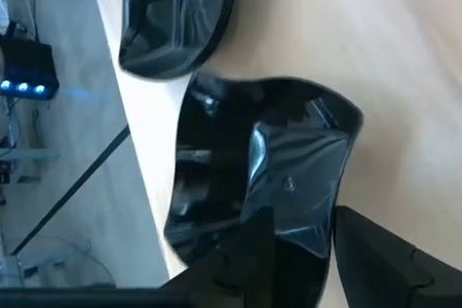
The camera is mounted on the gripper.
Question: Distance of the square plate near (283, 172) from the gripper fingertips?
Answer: 0.018 meters

